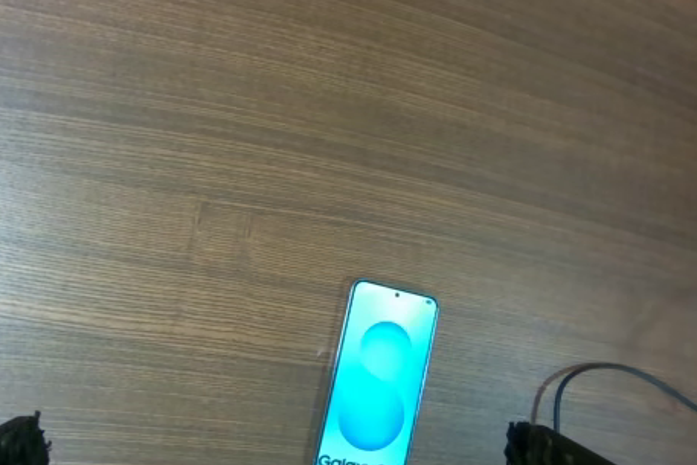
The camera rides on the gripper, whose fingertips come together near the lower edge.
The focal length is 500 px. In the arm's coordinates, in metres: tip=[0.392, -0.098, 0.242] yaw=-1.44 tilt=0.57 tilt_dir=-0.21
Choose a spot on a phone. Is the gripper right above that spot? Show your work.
Phone: at (392, 314)
Where the gripper would land: (206, 348)
Error right in the image ≈ 0.136 m
Error up in the image ≈ 0.024 m
Image right, in the arm's axes = (cos(yaw), sin(yaw)) = (cos(-1.44), sin(-1.44)) = (0.130, -0.991)
Image up, in the arm's axes = (-sin(yaw), cos(yaw)) = (0.991, 0.130)
Move = error right × image right + error up × image up = 0.136 × (0.130, -0.991) + 0.024 × (0.991, 0.130) = (0.041, -0.132) m
New position = tip + move = (0.392, -0.098) + (0.041, -0.132) = (0.433, -0.230) m
Distance to move = √(0.041² + (-0.132)²) = 0.138 m
Lined up (within 0.02 m)? 0.138 ≥ 0.02, so no
